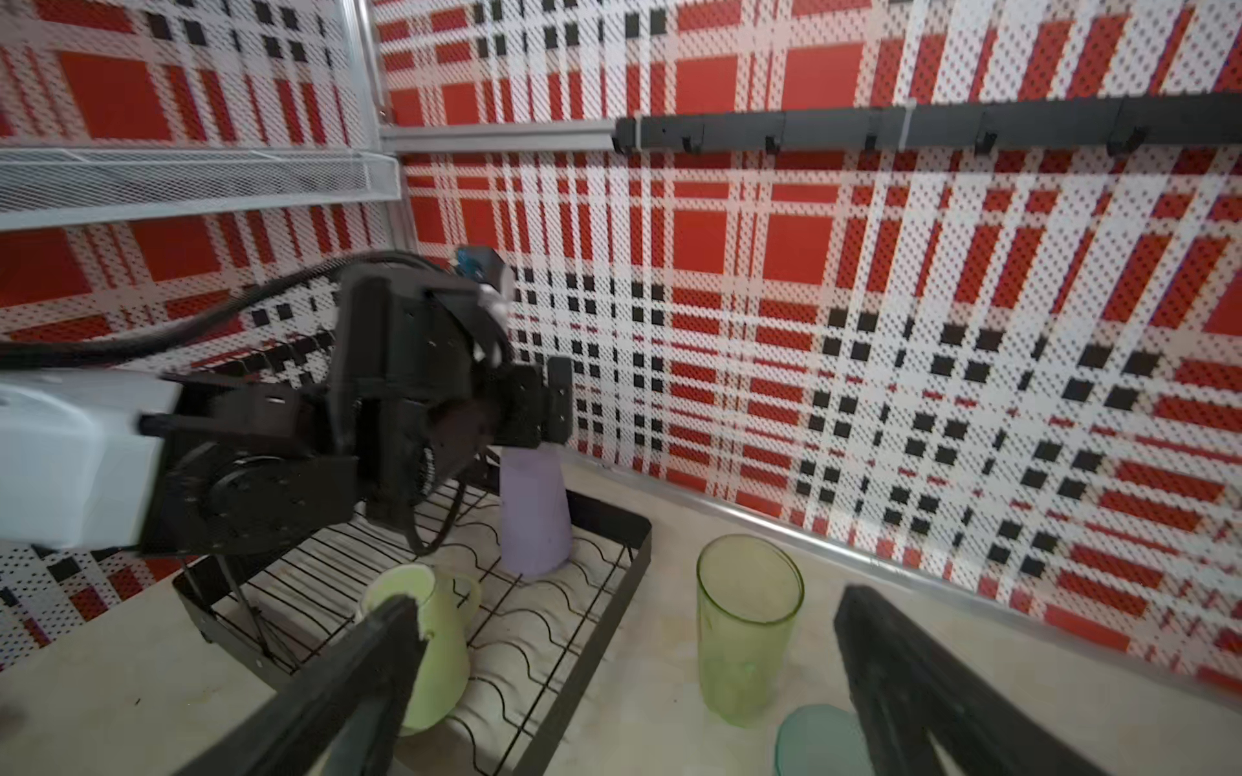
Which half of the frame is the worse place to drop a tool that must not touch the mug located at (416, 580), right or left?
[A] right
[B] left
B
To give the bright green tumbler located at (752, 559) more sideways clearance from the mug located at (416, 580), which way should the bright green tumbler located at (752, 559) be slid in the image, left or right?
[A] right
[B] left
A
